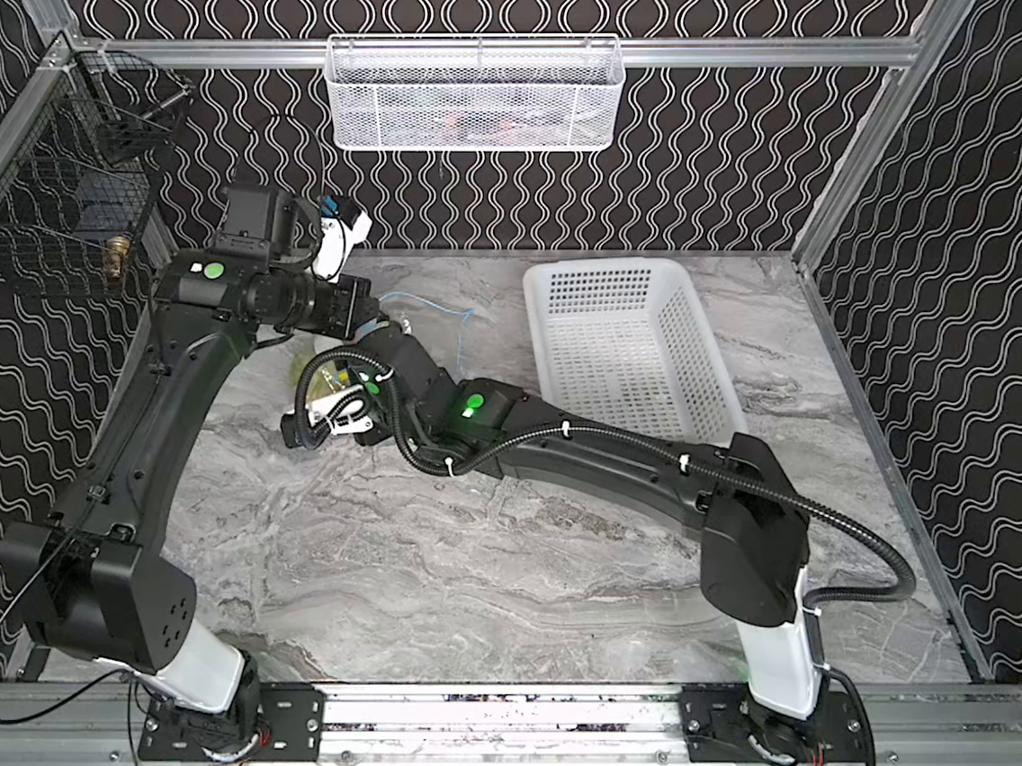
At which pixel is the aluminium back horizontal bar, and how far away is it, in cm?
(85, 50), 92.7 cm
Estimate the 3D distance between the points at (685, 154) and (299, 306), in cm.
75.8
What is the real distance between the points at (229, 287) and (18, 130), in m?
0.494
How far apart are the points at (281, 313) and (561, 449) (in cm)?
28.8
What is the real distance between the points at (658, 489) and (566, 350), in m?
0.589
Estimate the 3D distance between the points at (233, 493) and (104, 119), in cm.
58.2
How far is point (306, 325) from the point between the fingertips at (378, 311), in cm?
12.8
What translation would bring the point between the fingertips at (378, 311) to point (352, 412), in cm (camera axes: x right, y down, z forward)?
-1.8, 10.6, -8.7
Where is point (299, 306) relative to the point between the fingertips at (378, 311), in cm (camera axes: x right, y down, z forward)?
-6.2, -0.3, -13.5
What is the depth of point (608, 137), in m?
0.940
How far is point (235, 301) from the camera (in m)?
0.523
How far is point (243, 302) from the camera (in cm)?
53.6
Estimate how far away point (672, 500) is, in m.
0.500
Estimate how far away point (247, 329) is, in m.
0.552
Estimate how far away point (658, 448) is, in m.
0.517
